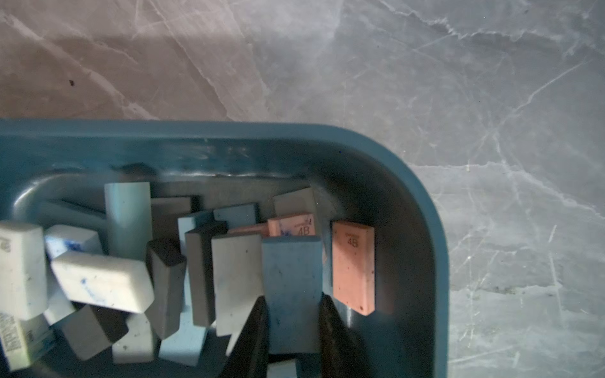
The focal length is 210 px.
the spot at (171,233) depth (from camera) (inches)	4.9
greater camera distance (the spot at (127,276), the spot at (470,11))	spot at (470,11)
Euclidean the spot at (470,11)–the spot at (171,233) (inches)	8.9
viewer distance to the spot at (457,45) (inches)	5.5
